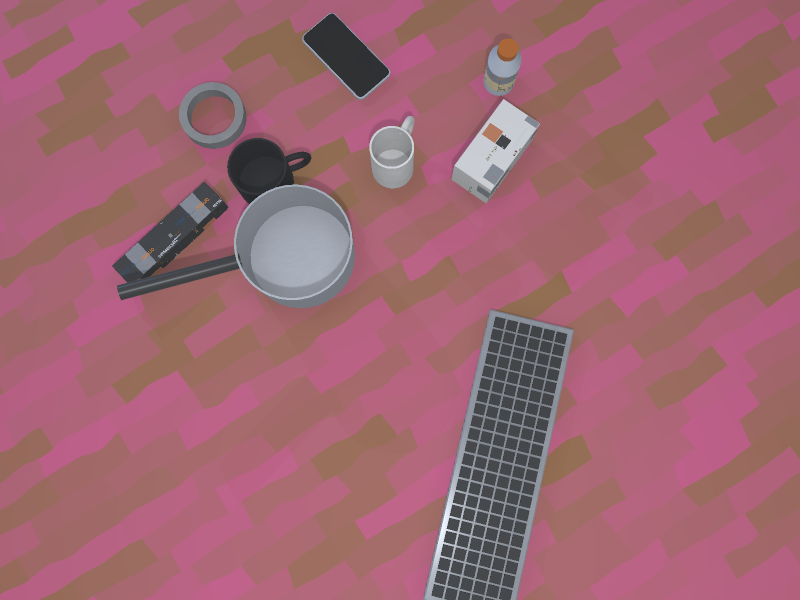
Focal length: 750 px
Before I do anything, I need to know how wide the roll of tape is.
~100 millimetres
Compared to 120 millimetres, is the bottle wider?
No
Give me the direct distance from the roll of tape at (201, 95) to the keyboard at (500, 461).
~736 millimetres
